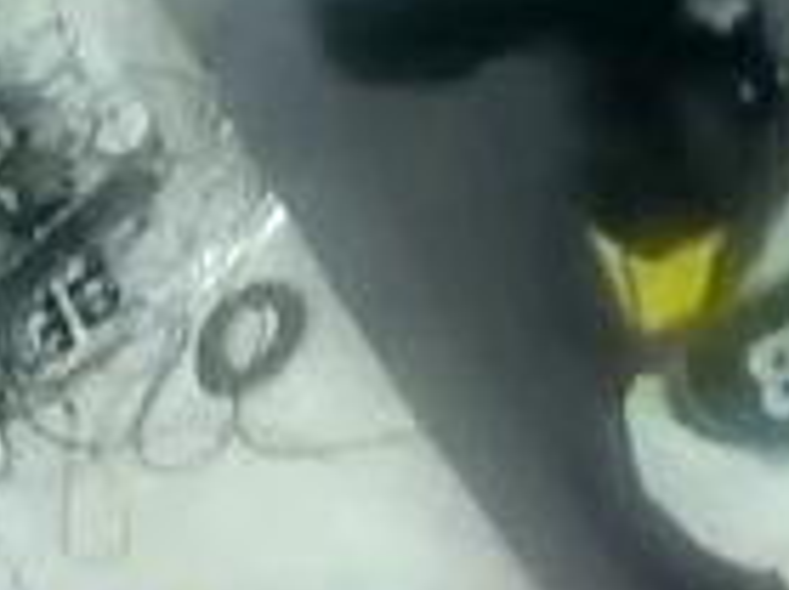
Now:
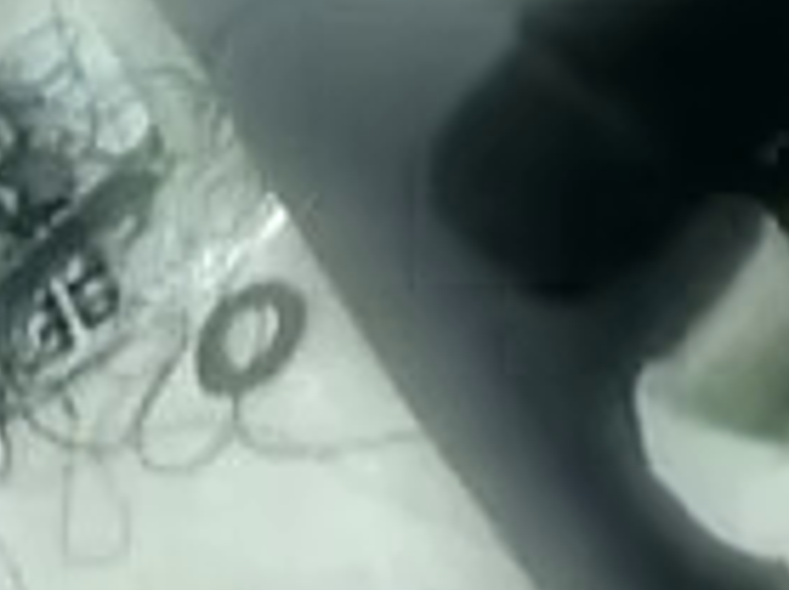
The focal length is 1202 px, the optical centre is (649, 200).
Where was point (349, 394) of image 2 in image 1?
[347, 394]
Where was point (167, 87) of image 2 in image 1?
[167, 88]
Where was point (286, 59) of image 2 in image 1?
[288, 60]
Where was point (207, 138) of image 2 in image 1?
[207, 139]
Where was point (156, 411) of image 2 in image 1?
[155, 411]
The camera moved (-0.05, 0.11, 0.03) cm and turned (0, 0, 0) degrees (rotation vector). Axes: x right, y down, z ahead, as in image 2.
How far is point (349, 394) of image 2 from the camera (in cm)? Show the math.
In image 1: (347, 394)
Lens distortion: too large to triangulate
Estimated depth ≈ 158.3 cm
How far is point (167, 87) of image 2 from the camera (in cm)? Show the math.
In image 1: (167, 88)
Lens distortion: too large to triangulate
Estimated depth ≈ 218.4 cm
